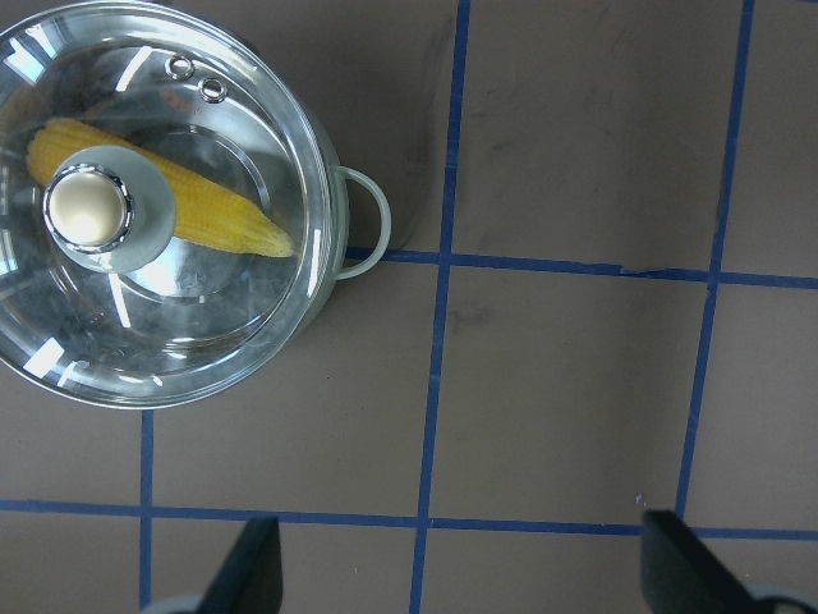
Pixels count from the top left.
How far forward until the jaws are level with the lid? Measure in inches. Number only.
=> 6.7
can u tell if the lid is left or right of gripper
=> left
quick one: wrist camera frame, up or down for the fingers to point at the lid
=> up
